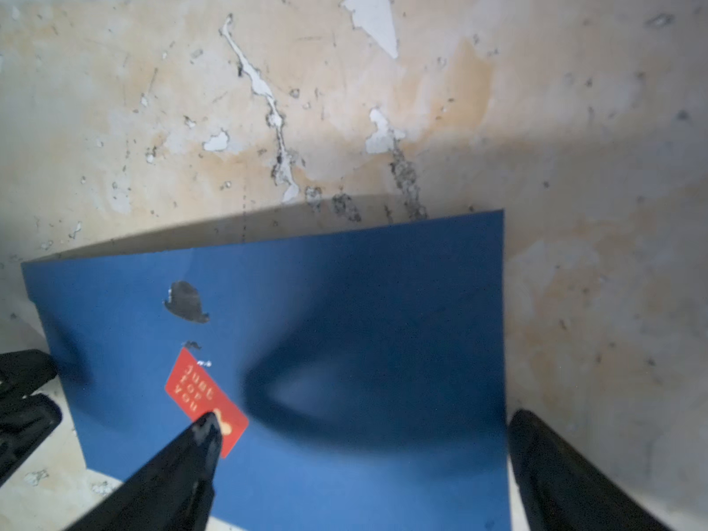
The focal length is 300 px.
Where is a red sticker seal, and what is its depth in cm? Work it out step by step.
Pixel: (193, 390)
Edges: (173, 367), (237, 441)
Span in the image = sqrt((237 - 173)**2 + (441 - 367)**2) = 98 px
Physical span ~ 3.9 cm
Distance from the camera = focal length * physical span / span in the image = 300 * 3.9 / 98 = 11.9 cm
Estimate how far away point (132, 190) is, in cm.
11.8
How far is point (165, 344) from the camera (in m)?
0.12
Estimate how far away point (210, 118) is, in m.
0.10
